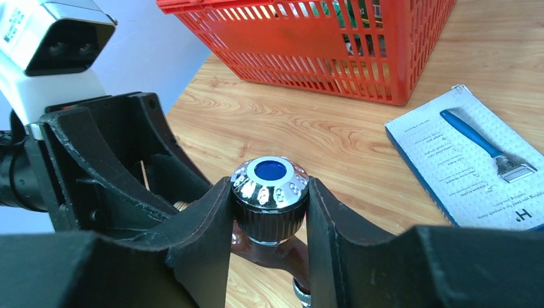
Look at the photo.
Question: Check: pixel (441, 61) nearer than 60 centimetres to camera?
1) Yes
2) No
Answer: 1)

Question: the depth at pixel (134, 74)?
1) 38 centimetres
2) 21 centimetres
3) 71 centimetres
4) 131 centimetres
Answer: 3)

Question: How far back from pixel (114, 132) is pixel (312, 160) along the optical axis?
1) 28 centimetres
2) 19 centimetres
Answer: 1)

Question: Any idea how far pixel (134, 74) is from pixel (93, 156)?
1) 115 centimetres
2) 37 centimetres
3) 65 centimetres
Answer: 3)

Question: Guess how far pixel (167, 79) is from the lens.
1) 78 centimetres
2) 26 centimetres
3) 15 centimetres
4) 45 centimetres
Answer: 1)

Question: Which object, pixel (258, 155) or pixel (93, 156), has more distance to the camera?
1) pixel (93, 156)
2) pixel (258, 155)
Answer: 2)

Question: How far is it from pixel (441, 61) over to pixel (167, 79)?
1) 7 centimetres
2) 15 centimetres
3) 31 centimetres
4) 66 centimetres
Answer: 4)

